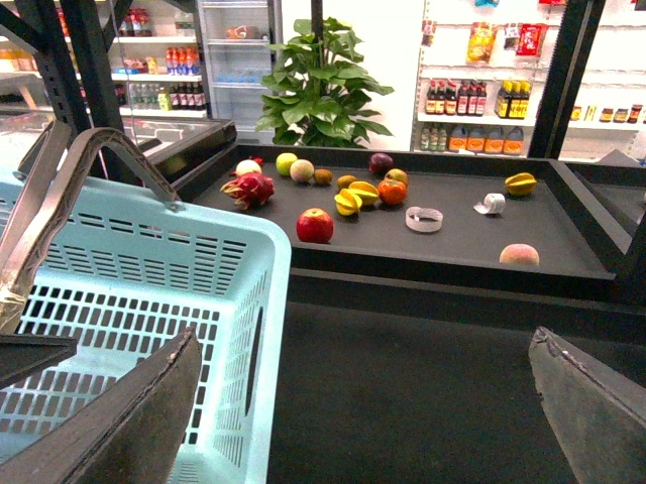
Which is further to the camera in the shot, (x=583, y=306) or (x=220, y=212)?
(x=583, y=306)

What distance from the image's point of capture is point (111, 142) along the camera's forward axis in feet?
1.03

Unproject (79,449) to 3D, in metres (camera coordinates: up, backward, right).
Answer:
(-0.031, -0.061, -0.038)

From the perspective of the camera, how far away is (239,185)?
46.66 inches

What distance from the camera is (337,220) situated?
1149 mm

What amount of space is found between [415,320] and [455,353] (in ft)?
0.34

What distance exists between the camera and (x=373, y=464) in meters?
0.53

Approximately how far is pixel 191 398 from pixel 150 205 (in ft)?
1.14

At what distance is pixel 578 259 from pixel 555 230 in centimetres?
16.1

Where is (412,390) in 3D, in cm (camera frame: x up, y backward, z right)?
(-22.6, -62.9, 13.9)

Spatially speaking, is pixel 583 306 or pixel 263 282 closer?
pixel 263 282

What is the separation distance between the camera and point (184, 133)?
1.47m

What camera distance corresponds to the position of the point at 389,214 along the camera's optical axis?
3.908 ft

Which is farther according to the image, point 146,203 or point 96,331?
point 96,331

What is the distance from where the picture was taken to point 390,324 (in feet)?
2.49

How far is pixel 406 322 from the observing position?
0.77 metres

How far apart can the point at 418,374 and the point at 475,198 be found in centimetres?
81.0
